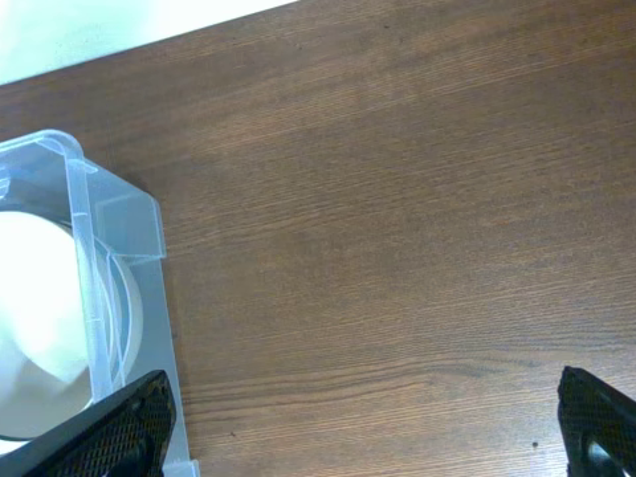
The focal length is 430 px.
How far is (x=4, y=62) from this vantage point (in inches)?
20.33

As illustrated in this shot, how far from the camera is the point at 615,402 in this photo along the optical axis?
0.07m

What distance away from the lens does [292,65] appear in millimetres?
464

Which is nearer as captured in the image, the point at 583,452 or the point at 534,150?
the point at 583,452

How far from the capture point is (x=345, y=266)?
423 mm

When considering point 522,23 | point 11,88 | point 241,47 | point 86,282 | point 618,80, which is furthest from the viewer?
point 11,88

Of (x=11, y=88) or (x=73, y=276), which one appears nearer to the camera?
(x=73, y=276)

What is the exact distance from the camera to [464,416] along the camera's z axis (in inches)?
14.94

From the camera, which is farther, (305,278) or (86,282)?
(305,278)

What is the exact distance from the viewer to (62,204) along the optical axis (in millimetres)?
454

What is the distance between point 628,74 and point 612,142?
0.230ft

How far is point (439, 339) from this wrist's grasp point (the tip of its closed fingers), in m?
0.32

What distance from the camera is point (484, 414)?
37.6 centimetres

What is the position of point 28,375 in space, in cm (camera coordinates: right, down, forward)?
(-29.1, 13.9, 45.9)

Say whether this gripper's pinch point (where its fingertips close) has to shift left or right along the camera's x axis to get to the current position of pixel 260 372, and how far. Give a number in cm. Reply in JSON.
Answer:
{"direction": "left", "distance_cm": 6.4}

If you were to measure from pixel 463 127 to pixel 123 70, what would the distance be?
38.6 cm

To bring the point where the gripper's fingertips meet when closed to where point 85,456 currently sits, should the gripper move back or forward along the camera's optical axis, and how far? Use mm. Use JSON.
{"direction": "back", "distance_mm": 25}

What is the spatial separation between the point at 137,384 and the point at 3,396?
0.46 metres

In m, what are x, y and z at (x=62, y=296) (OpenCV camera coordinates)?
(-0.256, 0.058, 0.456)

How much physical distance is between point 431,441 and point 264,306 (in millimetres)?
202

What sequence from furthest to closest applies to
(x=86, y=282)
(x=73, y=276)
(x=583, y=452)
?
(x=73, y=276), (x=86, y=282), (x=583, y=452)

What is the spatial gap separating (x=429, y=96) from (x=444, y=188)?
9.8 centimetres

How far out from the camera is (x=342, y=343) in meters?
0.41

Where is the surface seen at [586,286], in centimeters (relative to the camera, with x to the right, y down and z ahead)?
(24.4, 4.4, 36.9)

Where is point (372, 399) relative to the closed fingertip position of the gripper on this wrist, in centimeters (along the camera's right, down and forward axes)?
(4.4, 11.7, 30.6)

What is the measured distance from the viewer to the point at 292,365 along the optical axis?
0.42 metres

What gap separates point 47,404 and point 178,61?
1.244 ft
